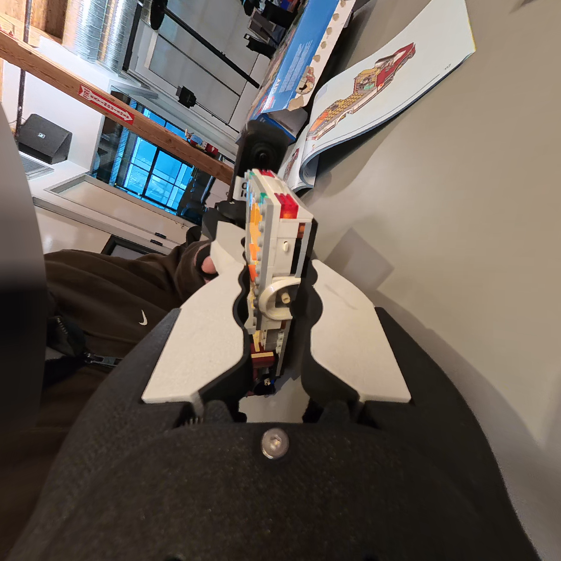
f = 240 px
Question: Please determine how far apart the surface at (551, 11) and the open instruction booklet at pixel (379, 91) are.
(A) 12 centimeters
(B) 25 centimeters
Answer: A

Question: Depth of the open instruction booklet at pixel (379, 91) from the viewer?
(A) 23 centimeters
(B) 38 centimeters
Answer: A

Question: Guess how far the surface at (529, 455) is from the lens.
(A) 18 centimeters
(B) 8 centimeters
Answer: B

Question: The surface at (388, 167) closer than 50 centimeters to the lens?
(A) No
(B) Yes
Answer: B

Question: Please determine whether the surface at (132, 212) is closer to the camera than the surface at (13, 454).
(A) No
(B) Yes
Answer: A

